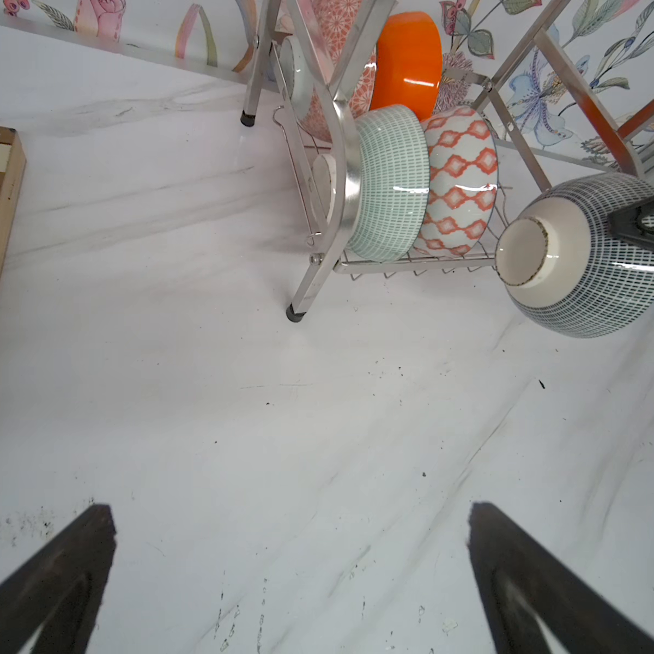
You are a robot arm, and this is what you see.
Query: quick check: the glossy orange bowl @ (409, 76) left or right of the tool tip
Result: Right, judging by the image.
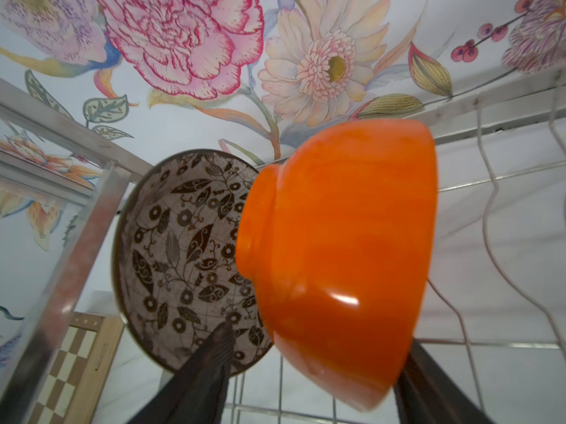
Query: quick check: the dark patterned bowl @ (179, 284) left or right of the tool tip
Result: Left, judging by the image.
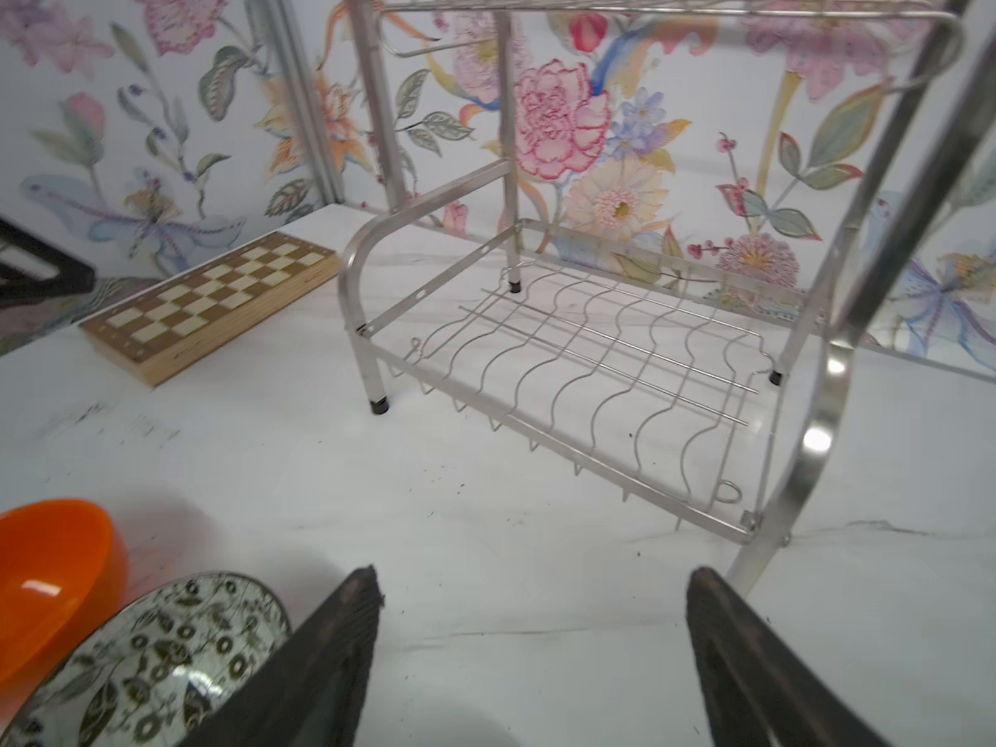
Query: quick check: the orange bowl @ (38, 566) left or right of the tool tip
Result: Left, judging by the image.
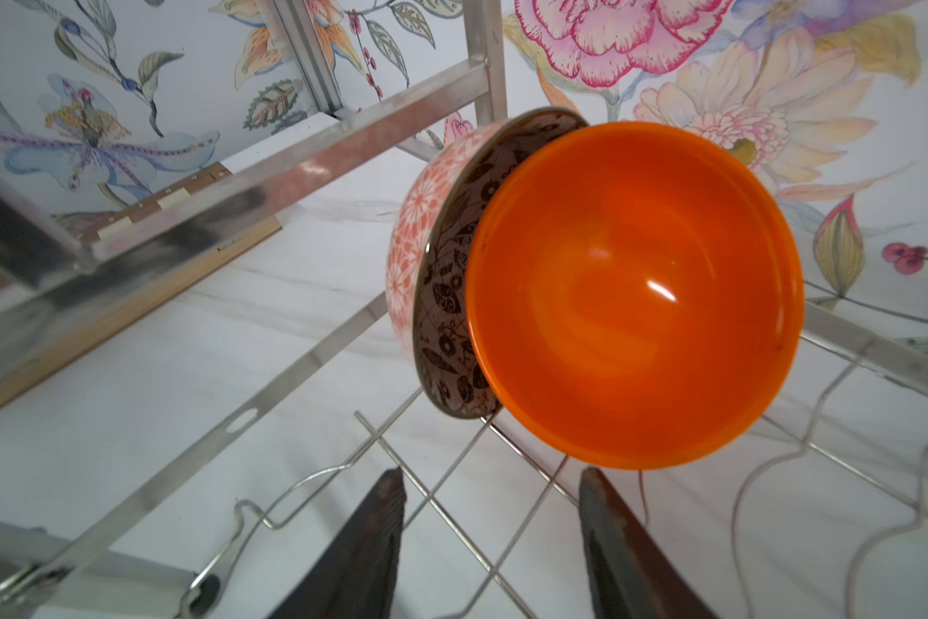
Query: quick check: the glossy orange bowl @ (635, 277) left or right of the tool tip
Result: Right, judging by the image.
